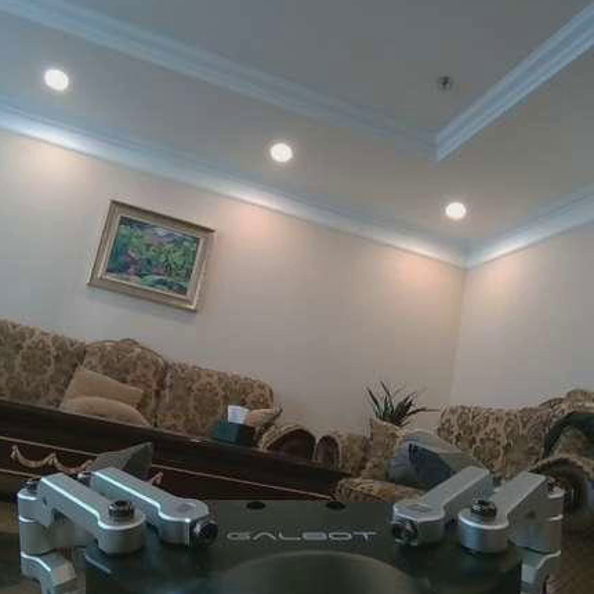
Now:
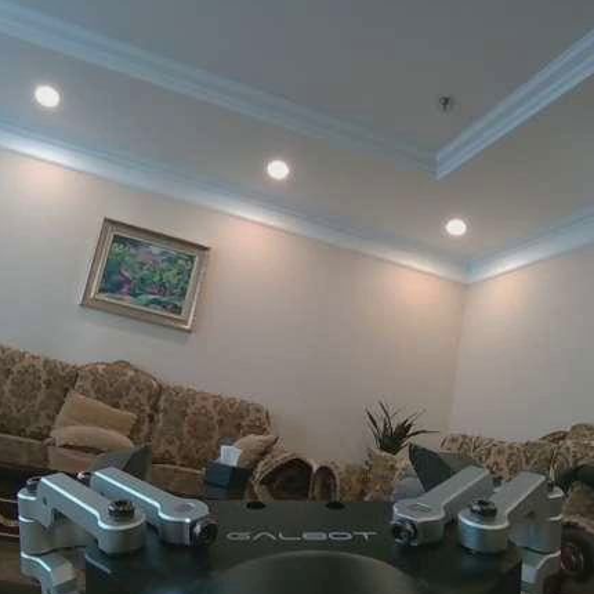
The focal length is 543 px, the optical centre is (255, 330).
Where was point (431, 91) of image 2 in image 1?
[430, 69]
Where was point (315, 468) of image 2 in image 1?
[318, 438]
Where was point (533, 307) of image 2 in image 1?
[531, 287]
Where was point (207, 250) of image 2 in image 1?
[212, 233]
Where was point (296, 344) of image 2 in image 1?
[298, 324]
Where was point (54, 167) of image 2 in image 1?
[61, 150]
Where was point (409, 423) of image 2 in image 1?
[410, 401]
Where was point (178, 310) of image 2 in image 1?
[184, 290]
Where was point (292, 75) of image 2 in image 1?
[295, 55]
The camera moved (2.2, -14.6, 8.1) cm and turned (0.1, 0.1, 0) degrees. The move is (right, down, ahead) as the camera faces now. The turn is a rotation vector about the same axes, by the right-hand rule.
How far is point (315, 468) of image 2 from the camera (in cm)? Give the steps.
In image 1: (318, 438)
Lens distortion: small
Without the rotation = (318, 438) rotated by (-0.1, -0.1, 0) degrees = (317, 439)
Shift in y = 439 - 468 = -29 px
Pixels from centre = 439 - 330 = 109 px
Depth = (focal length * move down - pixels from centre * move ahead) / shift = (543 * (-14.6) - 109 * 8.1) / (-29) = (-7927.8 - 882.9) / (-29) = -8810.7 / (-29) = 303.8 cm
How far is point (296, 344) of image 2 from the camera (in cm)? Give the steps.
In image 1: (298, 324)
Lens distortion: small
Without the rotation = (298, 324) rotated by (-0.1, -0.1, 0) degrees = (297, 325)
Shift in y = 325 - 344 = -19 px
Pixels from centre = 325 - 330 = -5 px
Depth = (focal length * move down - pixels from centre * move ahead) / shift = (543 * (-14.6) - (-5) * 8.1) / (-19) = (-7927.8 - (-40.5)) / (-19) = -7887.3 / (-19) = 415.1 cm
